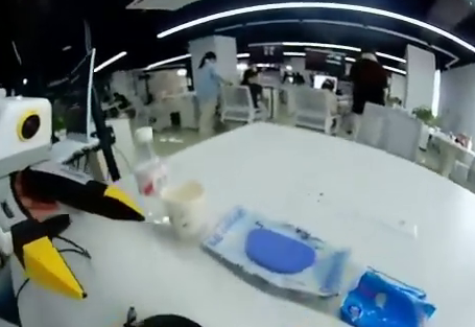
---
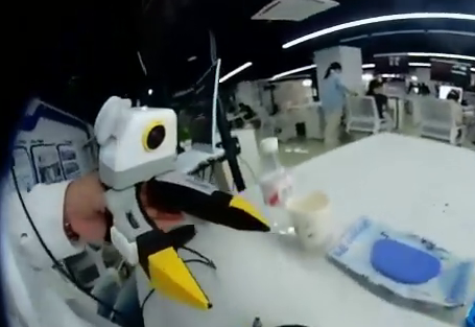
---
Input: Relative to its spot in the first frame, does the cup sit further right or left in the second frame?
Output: right
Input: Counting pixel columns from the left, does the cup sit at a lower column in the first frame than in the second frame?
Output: yes
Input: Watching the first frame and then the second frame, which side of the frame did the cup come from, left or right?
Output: left
